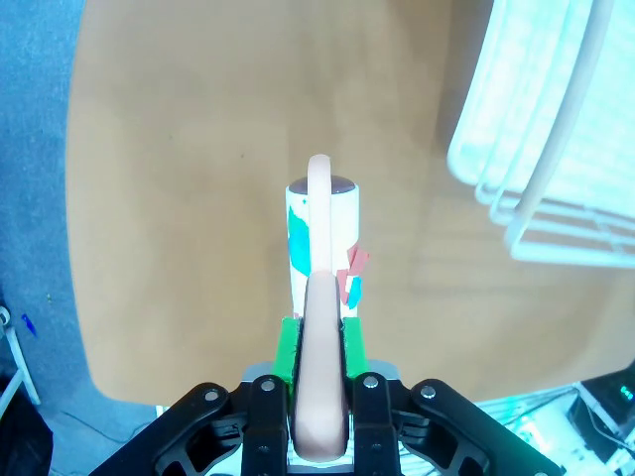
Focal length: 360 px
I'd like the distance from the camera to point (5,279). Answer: 117.5 cm
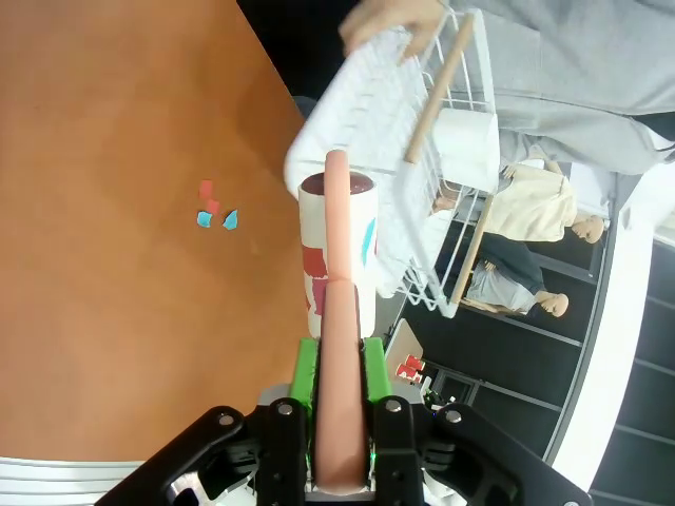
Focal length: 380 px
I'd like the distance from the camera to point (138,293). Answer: 40.5 cm
